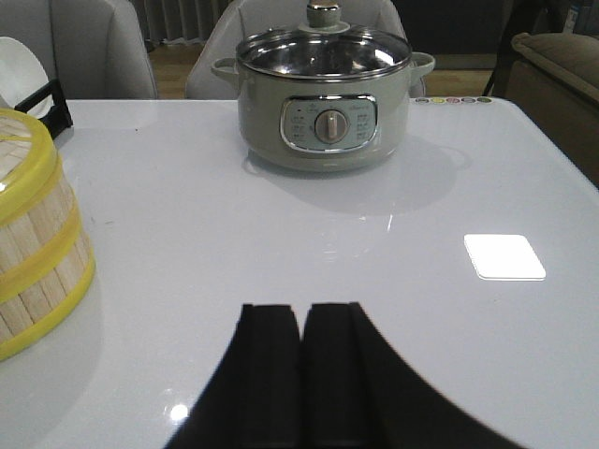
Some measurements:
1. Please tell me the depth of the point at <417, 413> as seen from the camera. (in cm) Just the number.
7.3
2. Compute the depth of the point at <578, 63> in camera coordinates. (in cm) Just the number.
130.3
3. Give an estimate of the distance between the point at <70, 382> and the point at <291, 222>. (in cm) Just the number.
27.6
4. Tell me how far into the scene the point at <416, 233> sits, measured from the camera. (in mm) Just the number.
522
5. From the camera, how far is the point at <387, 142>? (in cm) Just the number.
61.5
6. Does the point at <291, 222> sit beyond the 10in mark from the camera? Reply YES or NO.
YES.
